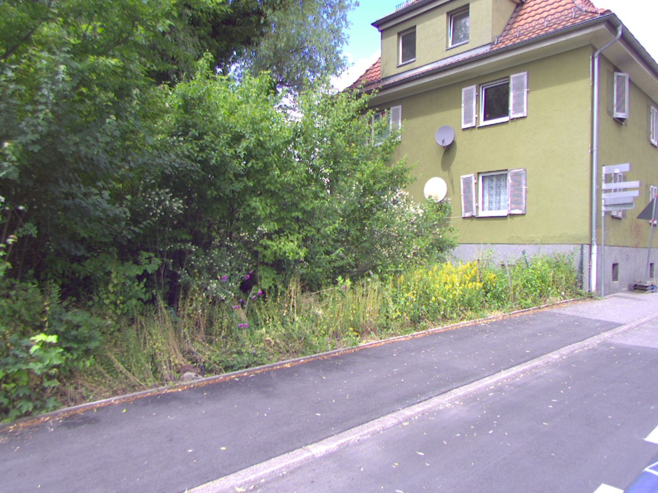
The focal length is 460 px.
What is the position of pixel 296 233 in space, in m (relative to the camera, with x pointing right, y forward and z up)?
(-0.55, 7.60, 0.21)

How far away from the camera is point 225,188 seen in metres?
6.13

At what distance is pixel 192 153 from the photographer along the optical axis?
19.5 ft

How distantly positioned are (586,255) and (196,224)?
33.9 feet

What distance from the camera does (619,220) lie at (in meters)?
14.4

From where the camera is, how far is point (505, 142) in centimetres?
1435

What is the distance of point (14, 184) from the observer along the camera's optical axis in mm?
4114

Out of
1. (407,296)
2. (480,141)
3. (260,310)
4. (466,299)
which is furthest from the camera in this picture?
(480,141)

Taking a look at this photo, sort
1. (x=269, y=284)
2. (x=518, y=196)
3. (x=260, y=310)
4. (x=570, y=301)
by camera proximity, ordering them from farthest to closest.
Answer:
(x=518, y=196) → (x=570, y=301) → (x=269, y=284) → (x=260, y=310)

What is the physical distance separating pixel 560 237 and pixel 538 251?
201 cm

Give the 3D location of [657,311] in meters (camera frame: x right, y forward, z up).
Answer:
(7.04, 10.62, -1.35)

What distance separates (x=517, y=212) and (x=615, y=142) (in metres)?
3.30

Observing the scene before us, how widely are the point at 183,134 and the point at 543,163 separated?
10.9 metres

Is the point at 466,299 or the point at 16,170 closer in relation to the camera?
the point at 16,170

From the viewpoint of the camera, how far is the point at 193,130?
234 inches

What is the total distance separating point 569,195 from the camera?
1313cm

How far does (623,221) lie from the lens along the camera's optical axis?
14605 mm

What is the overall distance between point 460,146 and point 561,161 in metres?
3.12

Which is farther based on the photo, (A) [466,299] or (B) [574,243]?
(B) [574,243]

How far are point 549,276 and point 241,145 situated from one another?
28.0ft

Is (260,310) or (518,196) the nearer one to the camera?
(260,310)

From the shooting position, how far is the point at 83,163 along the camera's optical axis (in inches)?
183

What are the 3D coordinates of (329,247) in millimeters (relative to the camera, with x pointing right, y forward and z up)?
(-1, 7472, -10)
